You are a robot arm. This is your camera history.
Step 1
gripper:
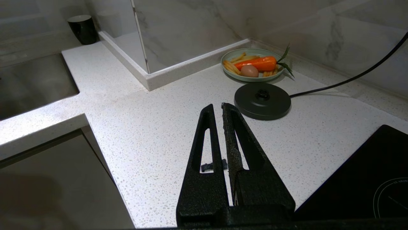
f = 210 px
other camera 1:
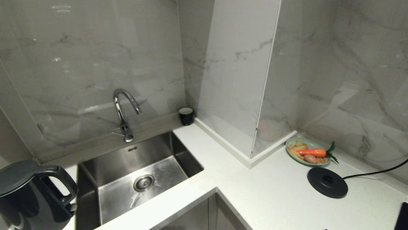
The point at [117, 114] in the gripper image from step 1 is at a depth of 20 in.
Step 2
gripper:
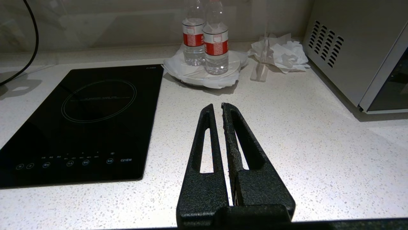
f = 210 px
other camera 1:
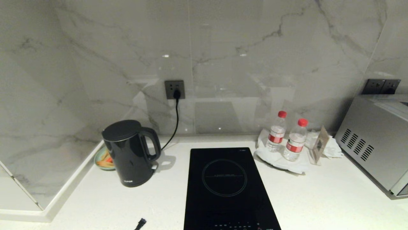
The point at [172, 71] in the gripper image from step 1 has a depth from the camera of 23 in.
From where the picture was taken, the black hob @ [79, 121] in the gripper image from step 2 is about 19 in away.
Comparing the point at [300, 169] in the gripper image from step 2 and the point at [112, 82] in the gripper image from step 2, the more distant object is the point at [112, 82] in the gripper image from step 2.
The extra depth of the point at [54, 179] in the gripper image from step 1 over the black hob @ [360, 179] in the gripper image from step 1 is 9 in.
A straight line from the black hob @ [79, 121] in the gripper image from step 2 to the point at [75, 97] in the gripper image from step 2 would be 4 in long.
